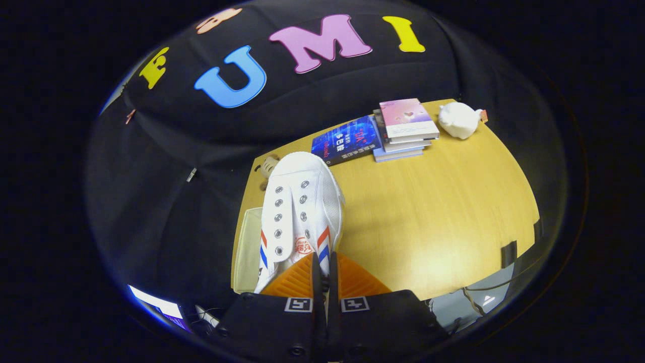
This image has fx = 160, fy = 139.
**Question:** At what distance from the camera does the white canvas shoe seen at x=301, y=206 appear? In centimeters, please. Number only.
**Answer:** 15.3

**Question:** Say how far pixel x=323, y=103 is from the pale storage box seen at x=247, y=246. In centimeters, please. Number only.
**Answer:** 74.1

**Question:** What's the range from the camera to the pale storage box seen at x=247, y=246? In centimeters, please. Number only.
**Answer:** 40.2

